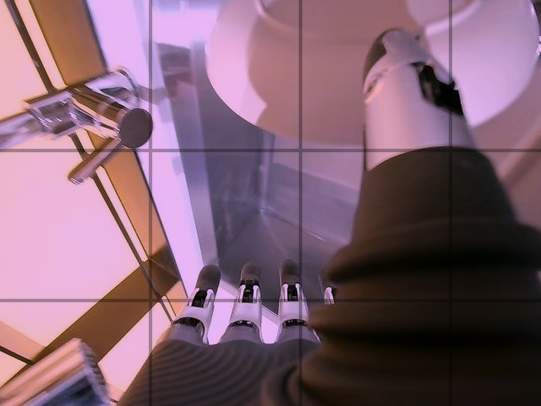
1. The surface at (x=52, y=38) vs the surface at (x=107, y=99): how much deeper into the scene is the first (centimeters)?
3.8 centimetres
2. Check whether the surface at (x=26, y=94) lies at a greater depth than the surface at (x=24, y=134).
yep
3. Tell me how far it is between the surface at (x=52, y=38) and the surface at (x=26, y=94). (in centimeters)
7.0 centimetres
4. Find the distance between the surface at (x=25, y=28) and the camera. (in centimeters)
26.2 centimetres
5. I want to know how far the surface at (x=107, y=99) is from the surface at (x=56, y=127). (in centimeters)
5.2 centimetres
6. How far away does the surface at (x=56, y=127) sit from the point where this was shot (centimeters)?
23.8 centimetres
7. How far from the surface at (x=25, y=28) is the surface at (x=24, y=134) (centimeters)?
13.2 centimetres
